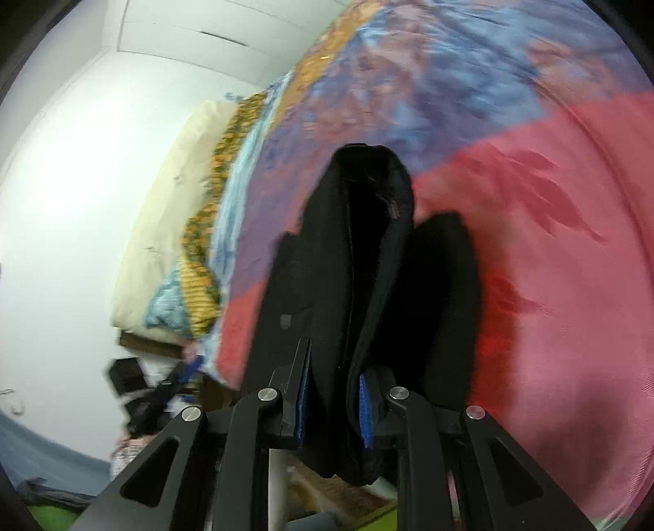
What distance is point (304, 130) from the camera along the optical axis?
0.567m

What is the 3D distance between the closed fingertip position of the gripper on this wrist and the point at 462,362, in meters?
0.086

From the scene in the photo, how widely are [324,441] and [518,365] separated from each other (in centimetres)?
11.3

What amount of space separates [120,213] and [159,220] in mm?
326

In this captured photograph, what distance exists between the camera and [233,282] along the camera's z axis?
0.743 m

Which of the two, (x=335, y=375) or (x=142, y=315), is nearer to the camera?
(x=335, y=375)

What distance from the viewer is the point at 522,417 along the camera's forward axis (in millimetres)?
93

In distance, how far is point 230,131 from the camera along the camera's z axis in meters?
1.191

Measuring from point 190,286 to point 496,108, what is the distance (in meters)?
1.004

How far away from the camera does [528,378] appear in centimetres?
9.9

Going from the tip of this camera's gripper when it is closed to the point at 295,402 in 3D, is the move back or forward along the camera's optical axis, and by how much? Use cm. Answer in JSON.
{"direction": "back", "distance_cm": 5.6}

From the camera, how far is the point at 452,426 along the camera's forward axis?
0.062 m

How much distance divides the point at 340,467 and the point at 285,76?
1.808 m

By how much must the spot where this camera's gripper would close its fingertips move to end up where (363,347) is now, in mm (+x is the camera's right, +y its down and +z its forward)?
(11, -12, -38)

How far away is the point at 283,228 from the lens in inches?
20.04

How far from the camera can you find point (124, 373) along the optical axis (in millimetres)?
257

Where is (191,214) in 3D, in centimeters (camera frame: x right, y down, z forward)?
(-73.7, -35.3, 115.6)

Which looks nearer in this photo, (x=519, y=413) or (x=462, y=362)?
(x=519, y=413)

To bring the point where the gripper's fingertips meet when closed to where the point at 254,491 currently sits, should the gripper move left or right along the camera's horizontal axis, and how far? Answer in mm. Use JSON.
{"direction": "left", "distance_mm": 18}

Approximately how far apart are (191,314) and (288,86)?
1226mm

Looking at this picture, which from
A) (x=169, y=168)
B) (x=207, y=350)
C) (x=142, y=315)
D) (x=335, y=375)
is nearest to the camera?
(x=335, y=375)

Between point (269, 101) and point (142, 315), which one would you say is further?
point (269, 101)

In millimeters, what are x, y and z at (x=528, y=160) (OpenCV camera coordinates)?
(150, -91, 130)

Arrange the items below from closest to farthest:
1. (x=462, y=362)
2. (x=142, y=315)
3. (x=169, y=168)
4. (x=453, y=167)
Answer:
(x=462, y=362) → (x=453, y=167) → (x=142, y=315) → (x=169, y=168)

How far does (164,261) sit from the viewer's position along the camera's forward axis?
105.5 cm

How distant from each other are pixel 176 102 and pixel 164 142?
49.3 centimetres

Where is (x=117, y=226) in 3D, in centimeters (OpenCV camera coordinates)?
(-120.0, -30.6, 100.9)
